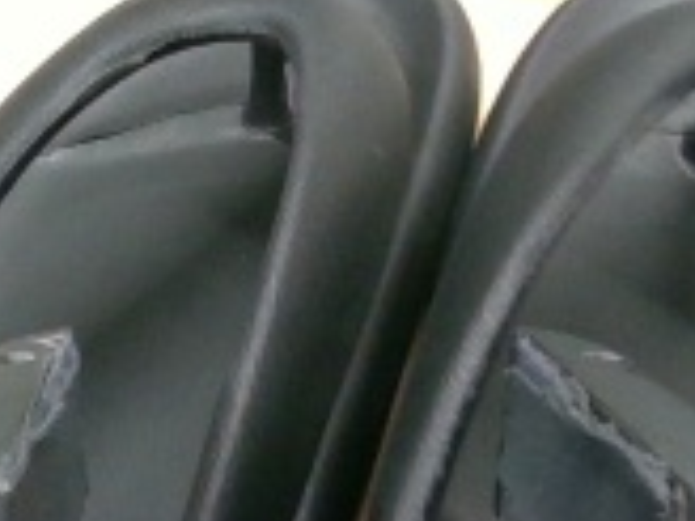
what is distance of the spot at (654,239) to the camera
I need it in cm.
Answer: 17.9 centimeters
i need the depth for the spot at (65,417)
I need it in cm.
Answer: 8.4 centimeters
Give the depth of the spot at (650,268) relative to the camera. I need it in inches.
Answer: 6.9 inches
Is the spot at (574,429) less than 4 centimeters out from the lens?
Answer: no
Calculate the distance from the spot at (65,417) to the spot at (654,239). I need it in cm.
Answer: 12.7 centimeters
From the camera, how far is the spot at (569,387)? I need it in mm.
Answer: 92 millimeters
